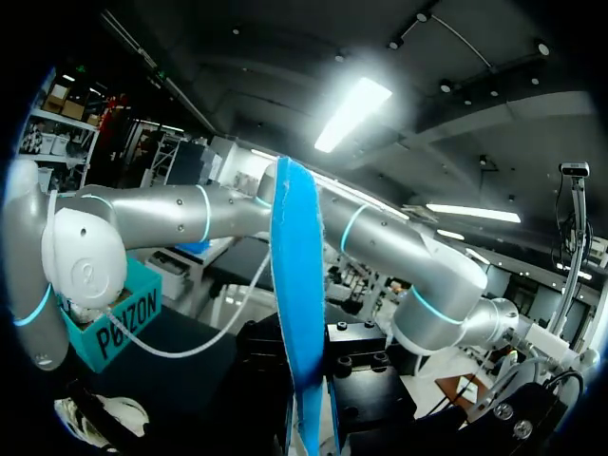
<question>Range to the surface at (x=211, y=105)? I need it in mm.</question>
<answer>3287 millimetres</answer>
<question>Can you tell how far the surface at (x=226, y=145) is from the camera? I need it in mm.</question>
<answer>4526 millimetres</answer>
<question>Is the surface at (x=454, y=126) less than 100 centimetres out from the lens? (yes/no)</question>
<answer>no</answer>
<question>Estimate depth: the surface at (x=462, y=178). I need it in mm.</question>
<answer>2631 millimetres</answer>
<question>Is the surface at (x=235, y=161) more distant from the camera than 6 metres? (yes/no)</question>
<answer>no</answer>
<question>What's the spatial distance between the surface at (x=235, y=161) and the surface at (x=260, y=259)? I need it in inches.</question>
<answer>147.7 inches</answer>
